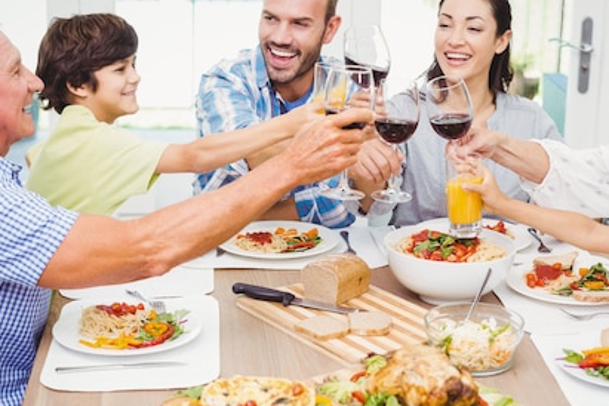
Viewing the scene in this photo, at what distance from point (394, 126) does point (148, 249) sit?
0.59 meters

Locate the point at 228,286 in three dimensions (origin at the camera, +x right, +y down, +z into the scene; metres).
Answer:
(-0.16, 0.18, 2.28)

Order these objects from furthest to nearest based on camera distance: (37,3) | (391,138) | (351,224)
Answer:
(37,3)
(351,224)
(391,138)

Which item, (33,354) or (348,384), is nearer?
(348,384)

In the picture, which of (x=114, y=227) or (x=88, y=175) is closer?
(x=114, y=227)

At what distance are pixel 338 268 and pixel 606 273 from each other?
0.59 m

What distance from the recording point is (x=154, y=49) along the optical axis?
4179 mm

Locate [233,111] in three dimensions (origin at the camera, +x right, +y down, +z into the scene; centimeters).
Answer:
(-20, -26, 304)

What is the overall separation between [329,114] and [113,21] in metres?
1.05

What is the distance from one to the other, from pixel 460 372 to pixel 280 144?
126 centimetres

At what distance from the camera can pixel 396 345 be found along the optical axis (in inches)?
76.1

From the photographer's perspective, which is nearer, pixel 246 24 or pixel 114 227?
pixel 114 227

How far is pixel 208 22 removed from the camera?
4.20 m

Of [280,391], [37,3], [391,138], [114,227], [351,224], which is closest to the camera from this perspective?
[280,391]

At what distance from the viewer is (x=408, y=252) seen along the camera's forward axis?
7.30ft

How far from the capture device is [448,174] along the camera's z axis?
2313 mm

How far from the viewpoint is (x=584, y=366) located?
1.82 m

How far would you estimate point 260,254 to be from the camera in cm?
244

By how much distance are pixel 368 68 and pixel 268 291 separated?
52cm

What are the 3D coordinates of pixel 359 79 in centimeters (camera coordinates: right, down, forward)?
(10, -23, 202)

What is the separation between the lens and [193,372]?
1825 mm

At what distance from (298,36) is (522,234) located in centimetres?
94

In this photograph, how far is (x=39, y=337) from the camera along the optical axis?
83.4 inches
